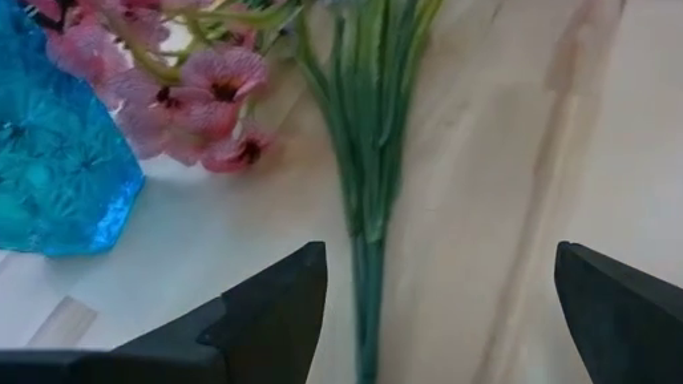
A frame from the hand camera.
### Work out how much the end effector should move sideways and vertically to point at the teal vase at (35, 160). No need to be exact.
14 cm left and 1 cm up

### Measured only along the gripper's pointing direction, how far away from the fingertips is the teal vase at (35, 160)? No need to be exact.
Approx. 4 cm

